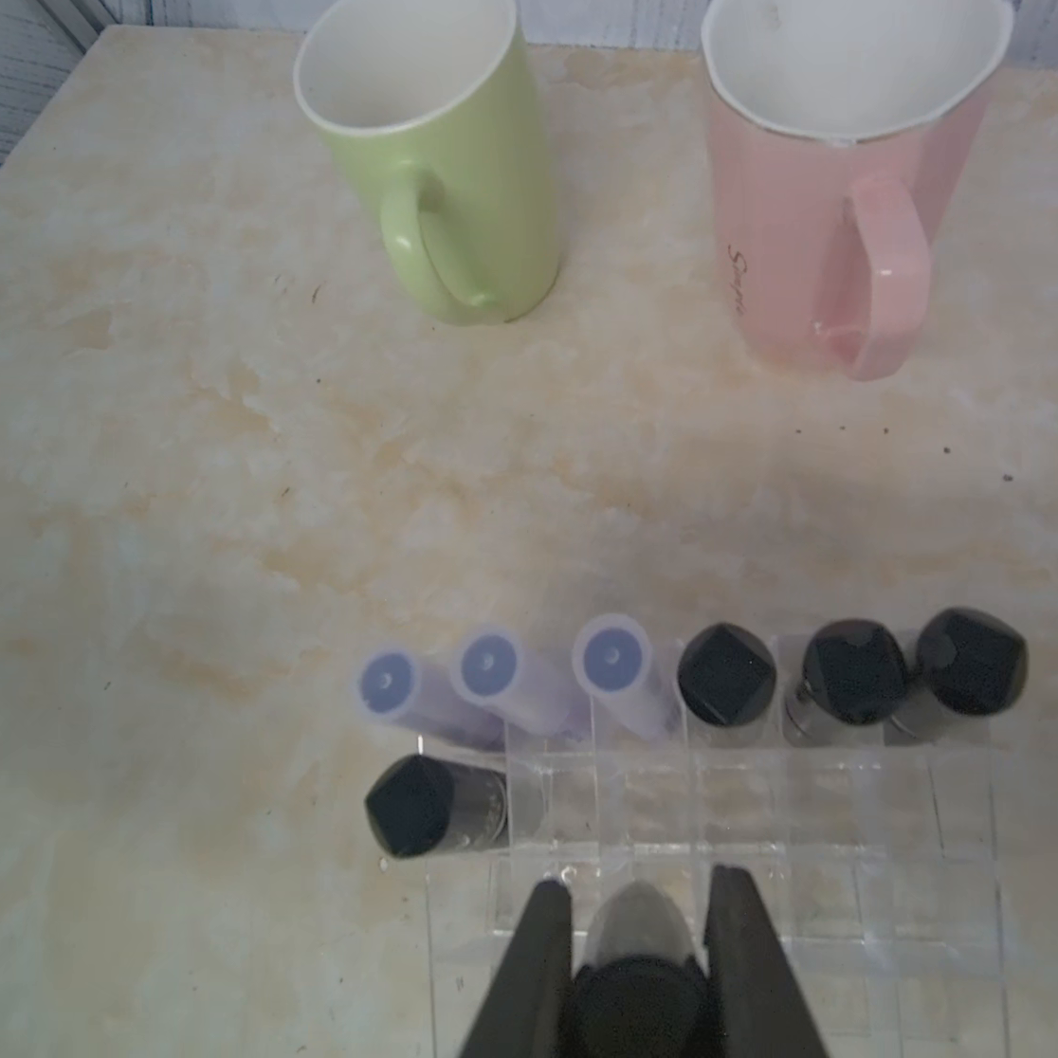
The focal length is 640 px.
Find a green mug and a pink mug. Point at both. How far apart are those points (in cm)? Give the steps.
Green mug: at (416, 92), depth ≈ 24.8 cm
Pink mug: at (858, 28), depth ≈ 20.2 cm
Gap in the image plane ≈ 15.6 cm
Depth gap = 24.8 - 20.2 = 4.6 cm
Straight-line distance = √(gap in the image plane² + depth gap²) = √(15.6² + 4.6²) = 16.3 cm
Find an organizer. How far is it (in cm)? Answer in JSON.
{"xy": [871, 925], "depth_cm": 19.3}
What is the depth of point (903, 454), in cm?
24.4
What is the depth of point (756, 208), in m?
0.192
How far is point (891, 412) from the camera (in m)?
0.251
